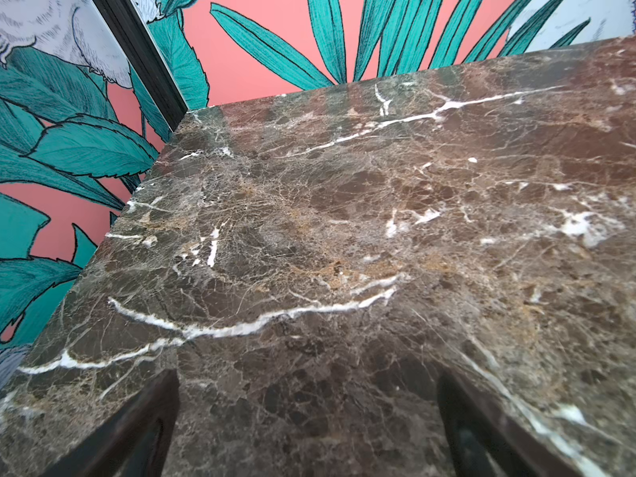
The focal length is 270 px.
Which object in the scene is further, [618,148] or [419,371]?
[618,148]

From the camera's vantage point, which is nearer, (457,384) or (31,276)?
(457,384)

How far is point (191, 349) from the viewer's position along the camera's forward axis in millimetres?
179

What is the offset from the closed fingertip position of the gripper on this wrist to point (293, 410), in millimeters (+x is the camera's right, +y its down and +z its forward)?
(-8, 40, 54)

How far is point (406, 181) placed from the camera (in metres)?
0.235

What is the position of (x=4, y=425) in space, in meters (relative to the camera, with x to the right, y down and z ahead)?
(-0.208, 0.116, 0.170)

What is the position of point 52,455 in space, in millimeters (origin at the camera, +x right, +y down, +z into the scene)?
(-159, 121, 155)

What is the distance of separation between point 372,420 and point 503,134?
0.809 ft

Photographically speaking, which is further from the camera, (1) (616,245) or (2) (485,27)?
(2) (485,27)

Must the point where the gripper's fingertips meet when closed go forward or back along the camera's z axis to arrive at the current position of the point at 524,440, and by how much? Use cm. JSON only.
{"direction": "back", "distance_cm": 3.0}

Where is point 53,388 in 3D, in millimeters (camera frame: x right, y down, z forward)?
(-184, 97, 179)

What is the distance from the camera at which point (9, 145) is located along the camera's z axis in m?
0.225

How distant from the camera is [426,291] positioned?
0.176 m

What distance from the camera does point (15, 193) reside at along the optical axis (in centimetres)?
22.7

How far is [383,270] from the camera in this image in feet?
0.623

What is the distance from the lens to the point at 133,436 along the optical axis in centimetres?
7.1

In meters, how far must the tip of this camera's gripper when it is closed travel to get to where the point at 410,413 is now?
0.077

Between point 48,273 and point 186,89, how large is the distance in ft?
0.981

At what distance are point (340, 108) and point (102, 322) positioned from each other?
0.311 metres

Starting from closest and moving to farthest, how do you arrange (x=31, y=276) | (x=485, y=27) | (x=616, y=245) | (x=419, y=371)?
(x=419, y=371)
(x=616, y=245)
(x=31, y=276)
(x=485, y=27)

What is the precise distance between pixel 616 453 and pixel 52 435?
0.968 feet

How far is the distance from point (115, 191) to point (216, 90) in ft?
0.667

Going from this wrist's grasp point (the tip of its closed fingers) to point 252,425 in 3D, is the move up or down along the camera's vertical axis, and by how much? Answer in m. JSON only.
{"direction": "down", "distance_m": 0.048}

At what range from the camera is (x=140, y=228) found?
0.261 meters

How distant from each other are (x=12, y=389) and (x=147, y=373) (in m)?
0.106

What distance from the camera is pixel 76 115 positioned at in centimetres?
28.4

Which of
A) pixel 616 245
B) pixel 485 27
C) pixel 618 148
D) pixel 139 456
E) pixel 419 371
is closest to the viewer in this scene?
pixel 139 456
